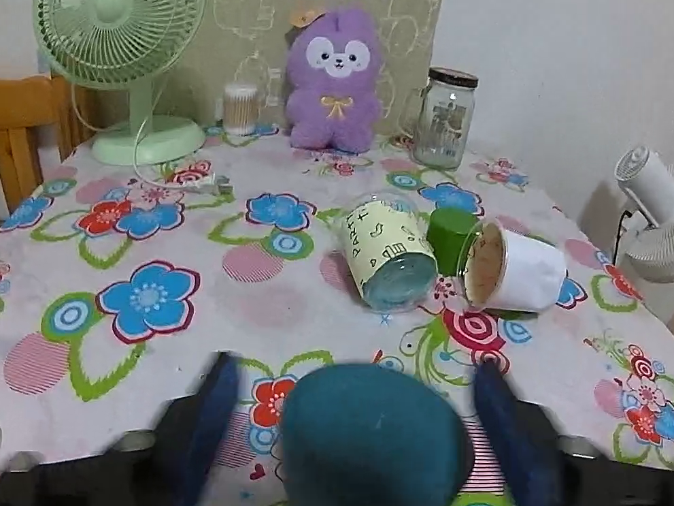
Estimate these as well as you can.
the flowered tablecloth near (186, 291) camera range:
31.6 centimetres
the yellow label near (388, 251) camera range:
29.2 centimetres
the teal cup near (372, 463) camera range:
10.6 centimetres
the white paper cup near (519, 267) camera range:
29.6 centimetres
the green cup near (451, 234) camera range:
36.2 centimetres
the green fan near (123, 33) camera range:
37.4 centimetres
